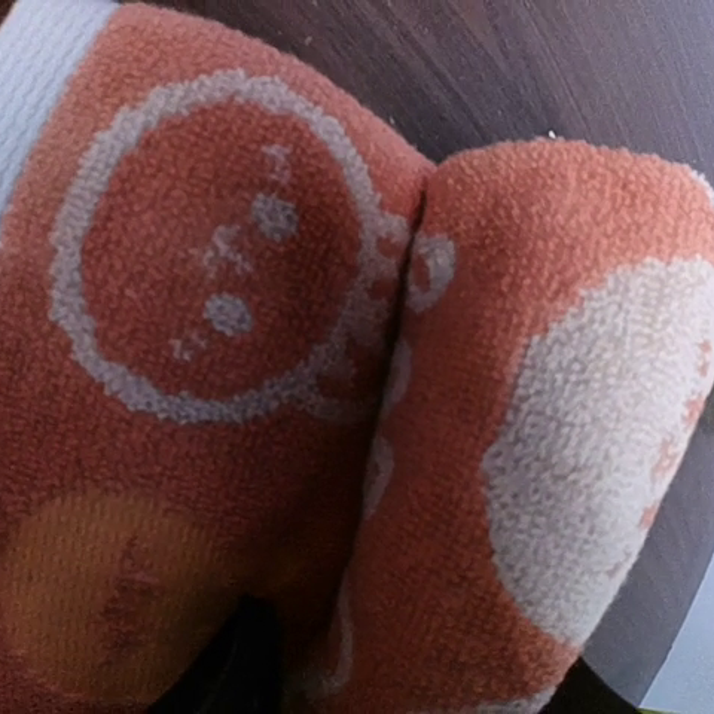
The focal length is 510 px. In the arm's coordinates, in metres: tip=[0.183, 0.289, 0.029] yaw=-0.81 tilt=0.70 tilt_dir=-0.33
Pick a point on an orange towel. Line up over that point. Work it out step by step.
Orange towel: at (341, 372)
Where the gripper would land: (374, 615)
Offset right in the image ≈ -0.009 m
Offset up in the image ≈ 0.053 m
Image right, in the arm's axes = (cos(yaw), sin(yaw)) = (cos(-0.81), sin(-0.81)) = (0.689, -0.724)
Image up, in the arm's axes = (-sin(yaw), cos(yaw)) = (0.724, 0.689)
Move = offset right × image right + offset up × image up = -0.009 × (0.689, -0.724) + 0.053 × (0.724, 0.689) = (0.032, 0.043) m
Goal = tip + move = (0.183, 0.289) + (0.032, 0.043) = (0.215, 0.332) m
Length of the move = √(0.032² + 0.043²) = 0.054 m
Already lined up (within 0.02 m)? 0.054 ≥ 0.02, so no
